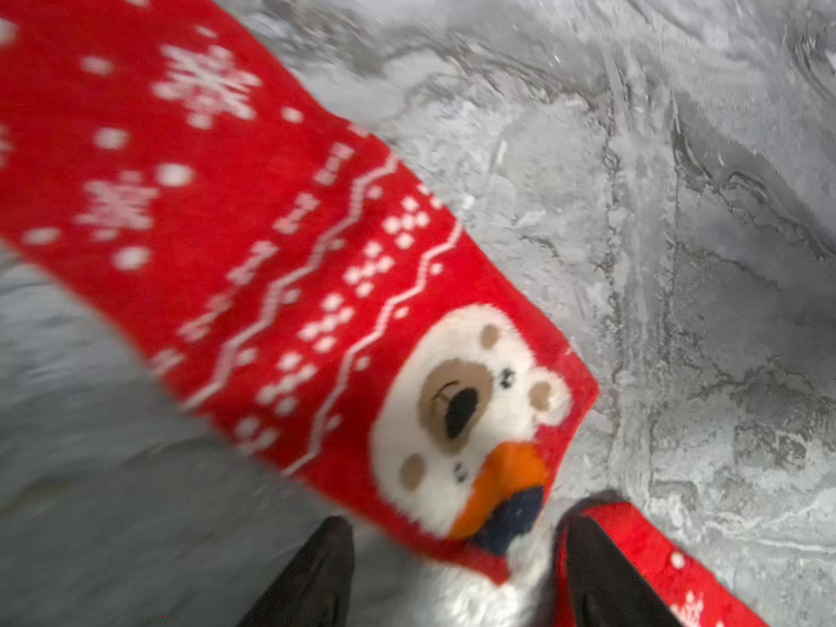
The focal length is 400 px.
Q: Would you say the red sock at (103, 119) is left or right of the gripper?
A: left
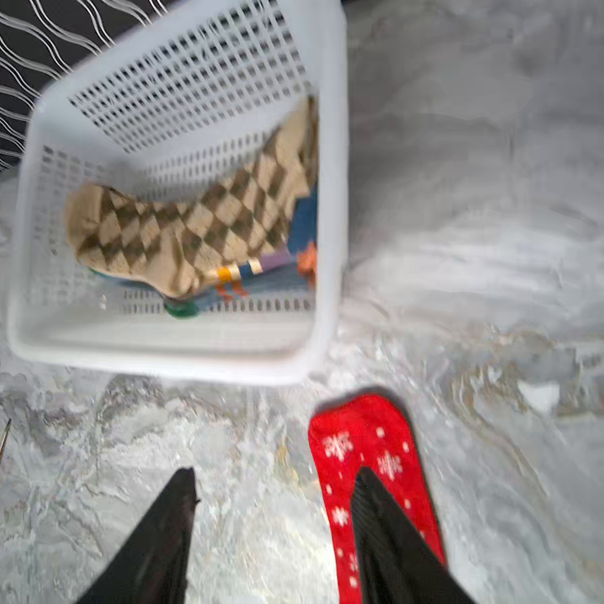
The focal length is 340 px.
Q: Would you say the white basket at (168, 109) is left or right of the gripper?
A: left
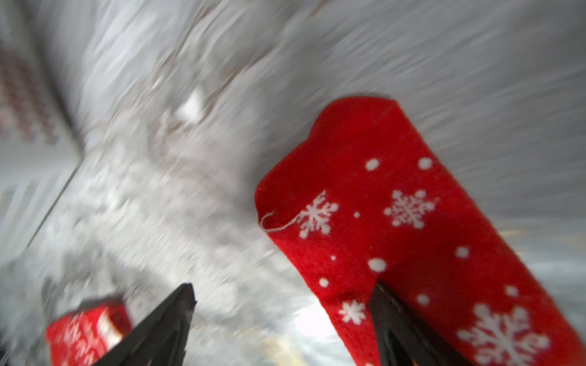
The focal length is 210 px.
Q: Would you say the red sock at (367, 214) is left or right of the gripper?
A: right
